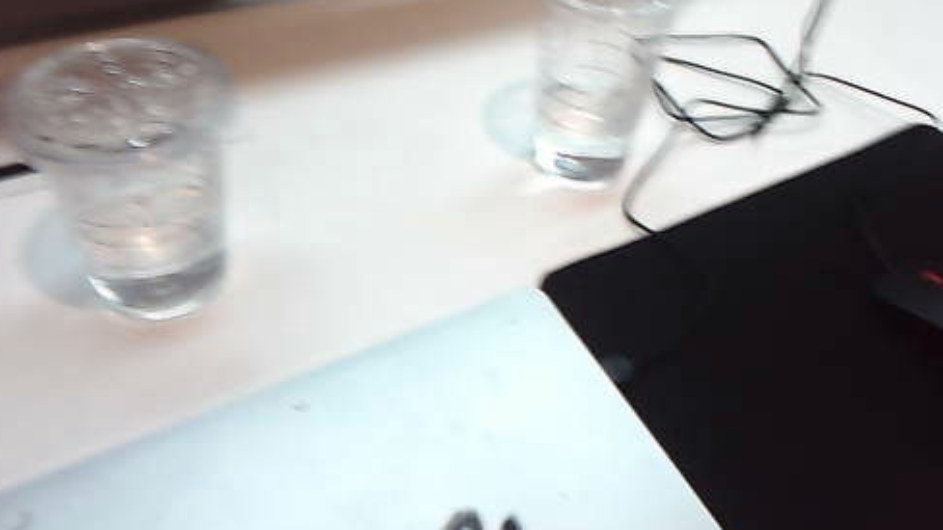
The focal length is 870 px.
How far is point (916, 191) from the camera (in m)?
0.619
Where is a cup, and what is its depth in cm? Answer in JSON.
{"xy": [118, 118], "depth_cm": 39.1}
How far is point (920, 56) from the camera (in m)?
0.761
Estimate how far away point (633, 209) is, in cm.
57.2
